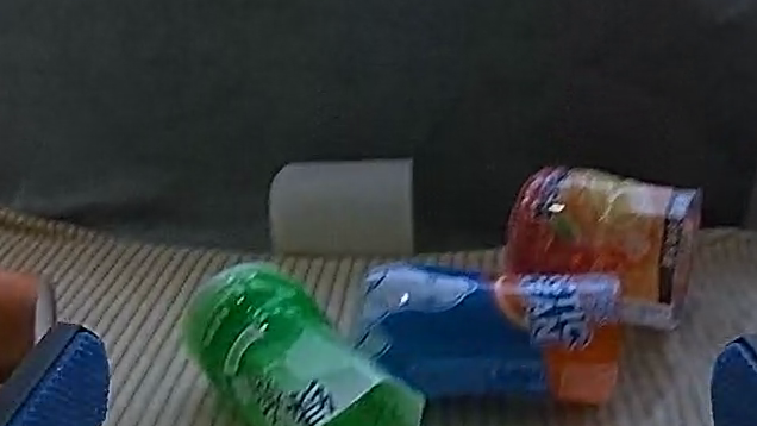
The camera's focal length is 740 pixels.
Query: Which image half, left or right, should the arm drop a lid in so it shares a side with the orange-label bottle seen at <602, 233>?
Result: Right.
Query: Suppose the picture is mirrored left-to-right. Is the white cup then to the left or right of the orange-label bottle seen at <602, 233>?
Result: Right.
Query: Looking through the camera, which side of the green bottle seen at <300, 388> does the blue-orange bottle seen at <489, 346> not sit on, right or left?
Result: Left.
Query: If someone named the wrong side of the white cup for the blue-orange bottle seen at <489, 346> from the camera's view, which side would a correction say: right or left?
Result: Right.
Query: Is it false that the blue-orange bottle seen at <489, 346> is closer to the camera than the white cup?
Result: No.
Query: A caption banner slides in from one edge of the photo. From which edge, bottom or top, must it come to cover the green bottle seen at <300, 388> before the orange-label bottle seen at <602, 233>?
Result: Bottom.
